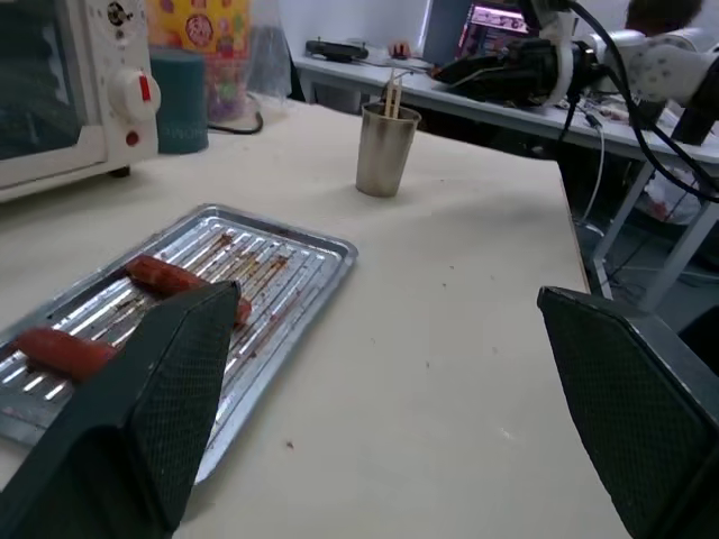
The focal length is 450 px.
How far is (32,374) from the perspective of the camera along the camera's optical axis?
0.20m

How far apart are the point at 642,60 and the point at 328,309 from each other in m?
0.41

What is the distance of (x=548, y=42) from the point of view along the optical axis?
0.44m

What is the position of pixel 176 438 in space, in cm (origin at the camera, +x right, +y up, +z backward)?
(-2.8, -2.6, -6.9)

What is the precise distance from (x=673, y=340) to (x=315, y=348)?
20.2 cm

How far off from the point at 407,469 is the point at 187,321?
0.16 m

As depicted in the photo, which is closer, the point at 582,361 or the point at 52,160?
the point at 582,361

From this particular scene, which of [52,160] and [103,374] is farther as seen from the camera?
[52,160]

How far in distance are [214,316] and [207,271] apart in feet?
0.74

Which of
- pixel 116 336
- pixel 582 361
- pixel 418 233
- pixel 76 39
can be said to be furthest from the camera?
pixel 418 233

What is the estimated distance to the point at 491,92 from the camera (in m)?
0.46

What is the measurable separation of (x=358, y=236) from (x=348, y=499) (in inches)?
9.34

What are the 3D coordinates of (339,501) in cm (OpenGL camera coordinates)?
(-0.7, -9.4, -18.0)

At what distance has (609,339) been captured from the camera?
0.08 meters

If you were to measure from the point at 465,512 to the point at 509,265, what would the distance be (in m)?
0.24

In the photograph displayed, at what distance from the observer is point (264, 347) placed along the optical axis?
24.4 centimetres

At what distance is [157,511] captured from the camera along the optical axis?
0.212ft

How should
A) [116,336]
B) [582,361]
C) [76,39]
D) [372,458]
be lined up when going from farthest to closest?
[76,39]
[116,336]
[372,458]
[582,361]

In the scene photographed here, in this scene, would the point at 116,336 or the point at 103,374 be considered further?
the point at 116,336

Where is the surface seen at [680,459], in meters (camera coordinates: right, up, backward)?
(0.045, -0.026, -0.061)

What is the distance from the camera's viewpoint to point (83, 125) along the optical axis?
1.080 feet

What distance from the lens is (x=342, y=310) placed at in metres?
0.29

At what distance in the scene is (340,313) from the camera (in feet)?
0.94
